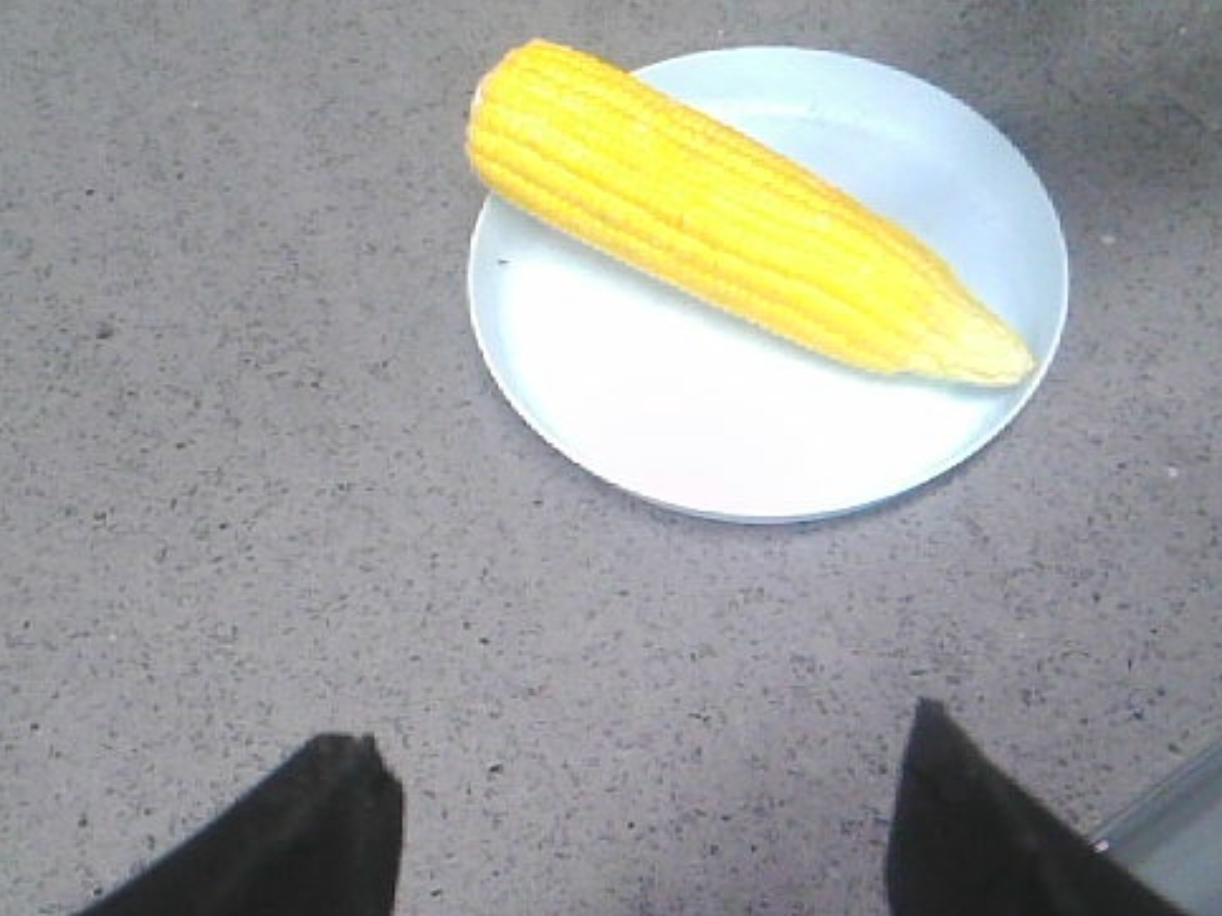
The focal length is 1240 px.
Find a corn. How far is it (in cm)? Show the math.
Position in the image: (595, 153)
Edges: (480, 91), (1021, 376)
Span in the image = √((1021 − 480)² + (376 − 91)²) = 611 px
Real span ≈ 17.9 cm
Depth = focal length × real span / span in the image = 1240 × 17.9 / 611 = 36.3 cm
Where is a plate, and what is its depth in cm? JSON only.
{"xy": [669, 396], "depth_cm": 37.7}
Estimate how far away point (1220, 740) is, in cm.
32.5
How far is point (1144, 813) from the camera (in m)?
0.32
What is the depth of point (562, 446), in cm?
35.1
